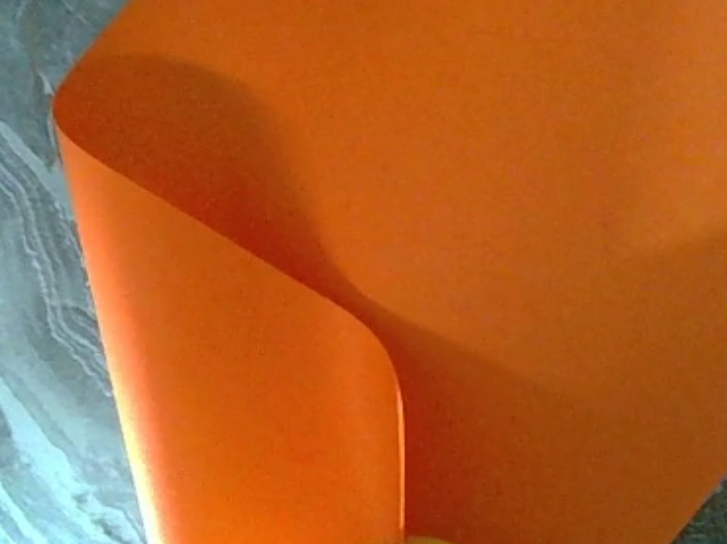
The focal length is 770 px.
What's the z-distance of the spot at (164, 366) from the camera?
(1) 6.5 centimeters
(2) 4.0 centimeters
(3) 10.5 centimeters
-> 3
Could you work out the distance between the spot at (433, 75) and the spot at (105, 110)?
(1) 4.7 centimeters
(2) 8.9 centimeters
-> 1
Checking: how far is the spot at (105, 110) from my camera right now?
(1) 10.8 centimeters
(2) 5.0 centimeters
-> 1
